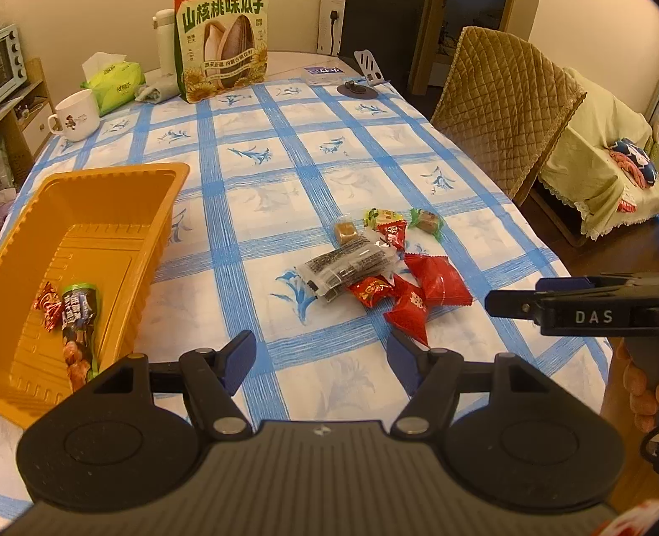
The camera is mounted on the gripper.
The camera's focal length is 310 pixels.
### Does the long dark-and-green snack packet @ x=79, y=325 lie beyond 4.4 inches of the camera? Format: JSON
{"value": true}

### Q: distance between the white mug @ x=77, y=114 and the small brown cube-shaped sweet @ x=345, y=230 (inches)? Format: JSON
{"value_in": 21}

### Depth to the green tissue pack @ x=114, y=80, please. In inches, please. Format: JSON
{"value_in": 18}

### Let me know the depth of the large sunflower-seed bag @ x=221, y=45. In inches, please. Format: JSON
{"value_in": 18}

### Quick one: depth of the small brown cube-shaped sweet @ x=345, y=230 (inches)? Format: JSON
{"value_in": 12}

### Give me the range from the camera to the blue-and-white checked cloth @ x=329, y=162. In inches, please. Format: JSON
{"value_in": 16}

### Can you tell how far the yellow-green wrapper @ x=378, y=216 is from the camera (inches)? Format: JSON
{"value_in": 13}

